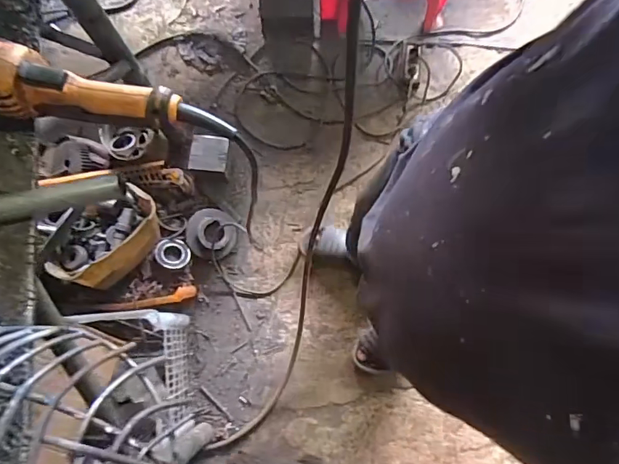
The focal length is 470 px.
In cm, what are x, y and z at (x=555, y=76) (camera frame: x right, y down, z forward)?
(12.2, -7.8, 23.8)

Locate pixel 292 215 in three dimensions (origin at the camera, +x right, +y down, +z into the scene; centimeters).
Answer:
(-5.0, -4.8, 131.9)

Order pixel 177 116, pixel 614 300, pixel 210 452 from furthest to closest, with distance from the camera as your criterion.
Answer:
pixel 210 452, pixel 177 116, pixel 614 300

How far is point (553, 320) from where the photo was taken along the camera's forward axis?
22.0cm

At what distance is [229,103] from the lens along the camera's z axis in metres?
1.372

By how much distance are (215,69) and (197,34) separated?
0.117 metres

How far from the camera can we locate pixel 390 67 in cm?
140.5

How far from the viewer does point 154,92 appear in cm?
36.9

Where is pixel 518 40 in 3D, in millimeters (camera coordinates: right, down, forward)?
(632, -583, 1448)

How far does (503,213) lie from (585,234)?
0.044 m

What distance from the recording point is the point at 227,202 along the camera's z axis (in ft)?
4.243

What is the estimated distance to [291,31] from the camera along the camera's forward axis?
1.375m

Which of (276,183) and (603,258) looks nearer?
(603,258)

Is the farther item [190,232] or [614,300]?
[190,232]

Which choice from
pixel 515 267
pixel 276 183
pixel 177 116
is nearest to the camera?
pixel 515 267

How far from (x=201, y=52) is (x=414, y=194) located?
48.94 inches

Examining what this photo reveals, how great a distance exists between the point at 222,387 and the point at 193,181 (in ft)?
1.803

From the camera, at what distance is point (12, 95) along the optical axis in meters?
0.372

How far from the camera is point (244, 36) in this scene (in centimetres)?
140.8

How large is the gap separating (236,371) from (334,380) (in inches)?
10.13

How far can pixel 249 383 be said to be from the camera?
4.006ft

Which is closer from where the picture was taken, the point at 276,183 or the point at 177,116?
the point at 177,116

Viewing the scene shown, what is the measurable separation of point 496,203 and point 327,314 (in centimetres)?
104.0
